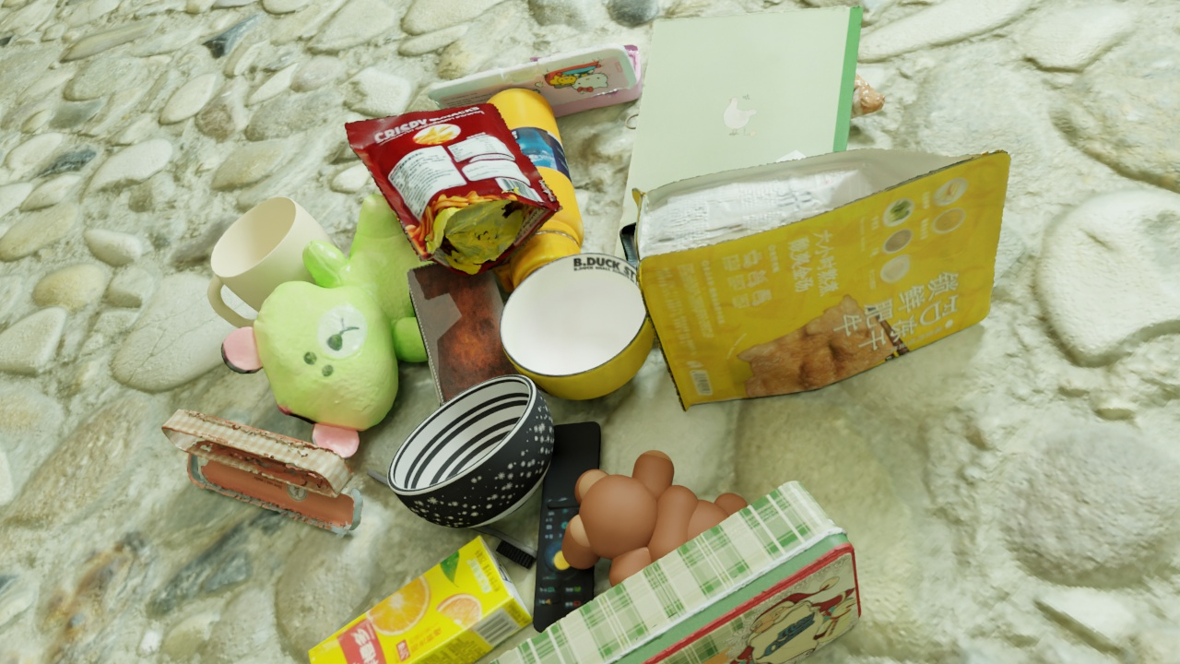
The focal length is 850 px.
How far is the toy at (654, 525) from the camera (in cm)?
53.9
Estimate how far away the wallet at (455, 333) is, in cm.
67.3
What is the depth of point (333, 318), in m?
0.658
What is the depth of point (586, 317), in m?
0.613
